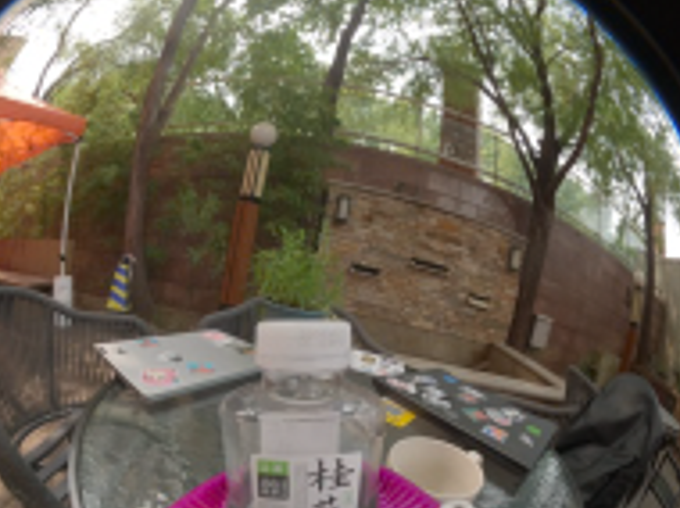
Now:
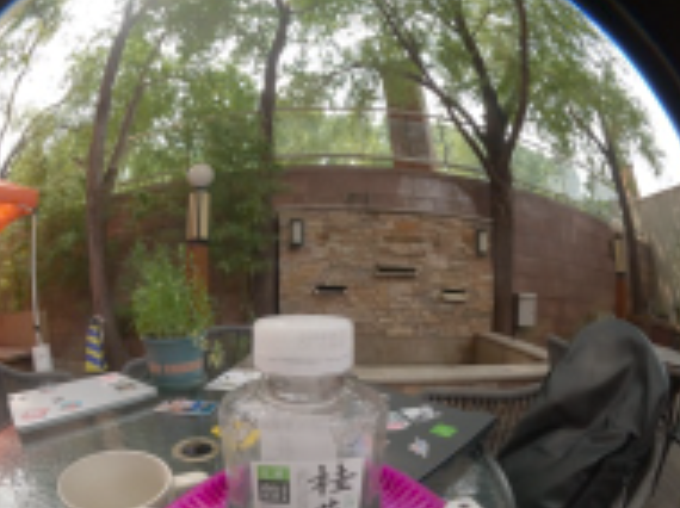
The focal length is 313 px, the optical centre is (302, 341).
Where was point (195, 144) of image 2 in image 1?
[259, 102]
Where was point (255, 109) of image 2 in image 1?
[321, 80]
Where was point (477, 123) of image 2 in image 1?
[533, 146]
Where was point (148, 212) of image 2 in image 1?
[199, 160]
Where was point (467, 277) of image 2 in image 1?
[494, 287]
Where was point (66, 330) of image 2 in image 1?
[86, 264]
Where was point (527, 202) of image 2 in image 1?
[562, 231]
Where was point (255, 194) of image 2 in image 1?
[315, 165]
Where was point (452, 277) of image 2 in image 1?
[480, 284]
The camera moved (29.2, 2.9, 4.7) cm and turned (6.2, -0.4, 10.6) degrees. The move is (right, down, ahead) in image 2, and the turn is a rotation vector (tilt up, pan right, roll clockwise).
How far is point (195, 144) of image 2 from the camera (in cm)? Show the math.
Same point in image 1: (259, 102)
Lens distortion: too large to triangulate
Depth by eye ≈ 268.7 cm
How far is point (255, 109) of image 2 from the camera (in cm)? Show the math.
Same point in image 1: (321, 80)
Lens distortion: too large to triangulate
Depth by eye ≈ 274.9 cm
